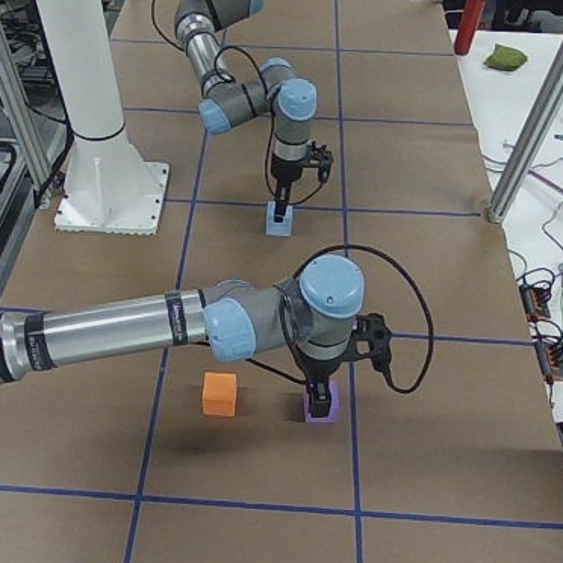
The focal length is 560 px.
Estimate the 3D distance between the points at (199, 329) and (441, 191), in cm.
102.0
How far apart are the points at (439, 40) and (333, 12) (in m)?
0.402
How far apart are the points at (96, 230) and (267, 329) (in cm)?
88.6
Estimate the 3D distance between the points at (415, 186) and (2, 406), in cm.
116.5
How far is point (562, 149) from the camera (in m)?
1.785
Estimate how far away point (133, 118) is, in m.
1.692
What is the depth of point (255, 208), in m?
1.465
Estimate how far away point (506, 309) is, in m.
1.268
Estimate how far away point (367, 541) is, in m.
0.978
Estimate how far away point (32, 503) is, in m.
1.016
